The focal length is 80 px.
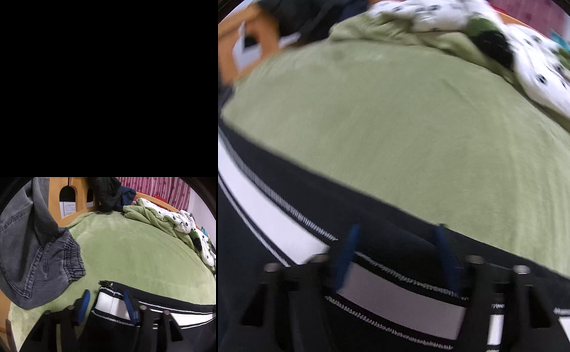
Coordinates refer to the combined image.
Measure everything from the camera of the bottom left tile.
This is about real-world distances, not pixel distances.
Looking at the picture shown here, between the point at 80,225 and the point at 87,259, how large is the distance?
217 millimetres

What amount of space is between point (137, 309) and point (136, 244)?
0.818ft

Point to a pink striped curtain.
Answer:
(155,186)

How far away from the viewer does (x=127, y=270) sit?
19.7 centimetres

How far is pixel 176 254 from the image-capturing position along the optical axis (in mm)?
280

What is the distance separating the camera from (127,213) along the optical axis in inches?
19.18

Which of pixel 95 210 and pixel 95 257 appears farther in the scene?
pixel 95 210

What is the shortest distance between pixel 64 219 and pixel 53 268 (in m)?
0.263

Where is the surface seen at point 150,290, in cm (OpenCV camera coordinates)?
(9.8, 4.5, 16.5)

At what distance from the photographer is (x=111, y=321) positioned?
10.7 centimetres

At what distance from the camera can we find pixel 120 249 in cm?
24.7

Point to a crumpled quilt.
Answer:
(182, 221)

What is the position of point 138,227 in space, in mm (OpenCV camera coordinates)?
(181, -249, 403)

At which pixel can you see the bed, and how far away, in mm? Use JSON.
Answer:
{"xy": [128, 252], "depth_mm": 240}

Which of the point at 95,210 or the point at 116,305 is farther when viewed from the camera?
the point at 95,210

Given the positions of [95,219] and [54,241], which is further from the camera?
[95,219]

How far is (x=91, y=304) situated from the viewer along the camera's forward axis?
0.456ft

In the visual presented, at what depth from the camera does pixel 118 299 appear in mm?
126

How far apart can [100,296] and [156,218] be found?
0.623 metres

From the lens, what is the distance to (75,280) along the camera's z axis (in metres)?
0.165

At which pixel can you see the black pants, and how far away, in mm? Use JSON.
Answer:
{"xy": [108, 327], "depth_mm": 102}
